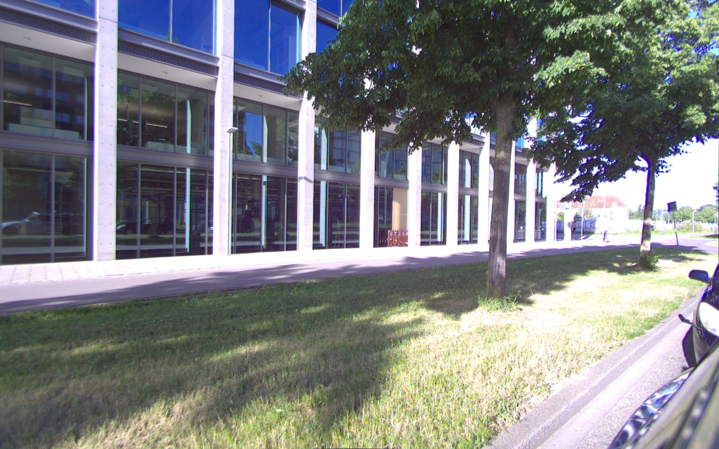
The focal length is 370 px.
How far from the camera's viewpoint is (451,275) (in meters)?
10.0

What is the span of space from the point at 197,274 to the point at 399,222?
50.0 ft

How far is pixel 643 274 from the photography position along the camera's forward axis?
1044cm

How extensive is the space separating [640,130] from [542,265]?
16.0 feet

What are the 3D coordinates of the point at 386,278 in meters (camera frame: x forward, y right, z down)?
(9.50, 0.82, 1.42)

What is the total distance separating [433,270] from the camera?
11.2 metres

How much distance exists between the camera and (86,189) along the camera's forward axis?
1417 centimetres

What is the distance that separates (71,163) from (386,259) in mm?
11330

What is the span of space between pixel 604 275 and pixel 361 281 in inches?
271

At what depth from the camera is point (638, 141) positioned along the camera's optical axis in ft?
45.8

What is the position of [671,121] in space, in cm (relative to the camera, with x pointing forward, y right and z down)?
(1214, 1035, -309)

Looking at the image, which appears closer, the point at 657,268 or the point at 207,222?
the point at 657,268

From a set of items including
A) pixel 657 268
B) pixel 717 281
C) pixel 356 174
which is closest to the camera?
pixel 717 281

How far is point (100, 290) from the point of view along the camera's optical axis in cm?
741

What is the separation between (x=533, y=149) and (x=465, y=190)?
1305 cm

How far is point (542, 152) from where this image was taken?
1412 centimetres

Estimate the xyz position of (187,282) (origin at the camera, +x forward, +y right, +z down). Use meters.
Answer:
(8.40, -3.77, 1.36)

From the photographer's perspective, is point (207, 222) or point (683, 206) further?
point (683, 206)

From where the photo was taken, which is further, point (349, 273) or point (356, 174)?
point (356, 174)

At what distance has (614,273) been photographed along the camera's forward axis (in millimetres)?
10713

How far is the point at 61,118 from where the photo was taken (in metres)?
12.5

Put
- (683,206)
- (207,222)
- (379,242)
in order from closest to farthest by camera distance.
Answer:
(207,222) < (379,242) < (683,206)

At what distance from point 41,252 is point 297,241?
31.1 ft
